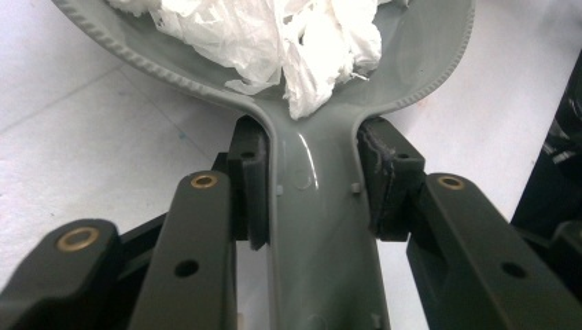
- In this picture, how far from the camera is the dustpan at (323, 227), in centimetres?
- 8.2 cm.
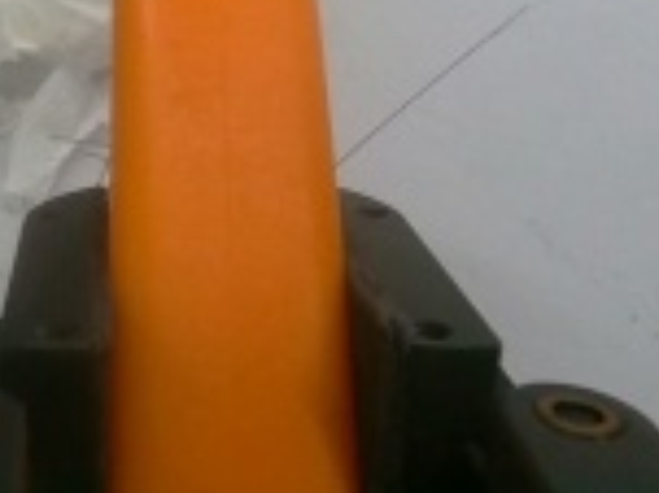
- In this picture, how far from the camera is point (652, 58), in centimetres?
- 28.7 cm.
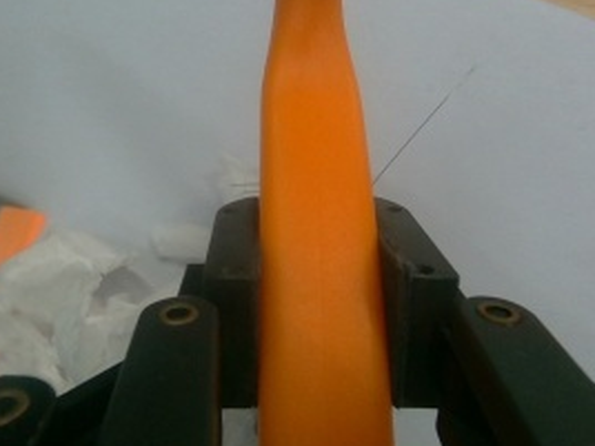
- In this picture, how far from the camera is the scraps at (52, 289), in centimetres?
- 16.2 cm.
